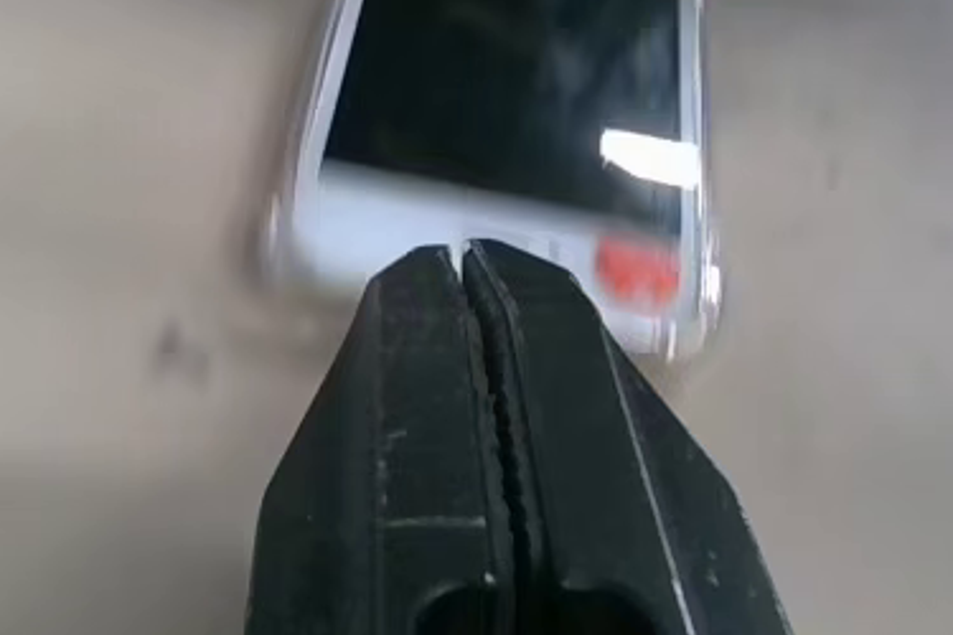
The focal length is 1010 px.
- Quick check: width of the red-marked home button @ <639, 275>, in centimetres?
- That'd be about 1.1 centimetres.
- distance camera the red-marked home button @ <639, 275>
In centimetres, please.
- I'd say 12.7 centimetres.
